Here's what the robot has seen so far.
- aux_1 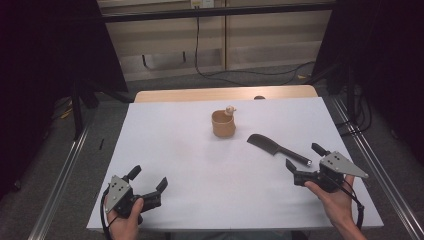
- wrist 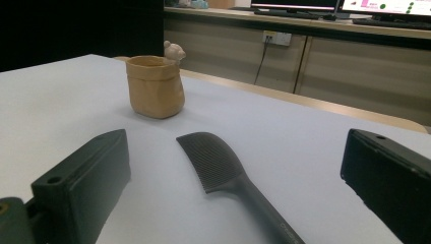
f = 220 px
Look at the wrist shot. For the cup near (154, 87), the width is eight centimetres.
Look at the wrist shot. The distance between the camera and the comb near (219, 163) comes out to twenty-four centimetres.
